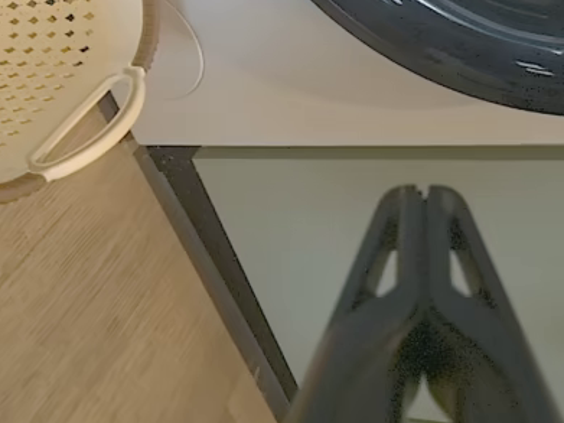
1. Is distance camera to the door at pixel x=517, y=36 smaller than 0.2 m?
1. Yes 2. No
2. No
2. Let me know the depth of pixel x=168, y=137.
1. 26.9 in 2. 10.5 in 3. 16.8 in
1. 26.9 in
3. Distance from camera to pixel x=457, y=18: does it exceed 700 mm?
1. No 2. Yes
1. No
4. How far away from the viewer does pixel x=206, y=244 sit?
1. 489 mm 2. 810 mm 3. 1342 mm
2. 810 mm
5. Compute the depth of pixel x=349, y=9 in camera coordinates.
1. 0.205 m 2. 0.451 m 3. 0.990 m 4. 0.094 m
2. 0.451 m
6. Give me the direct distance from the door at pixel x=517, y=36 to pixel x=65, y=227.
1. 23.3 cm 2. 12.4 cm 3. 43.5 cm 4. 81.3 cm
3. 43.5 cm
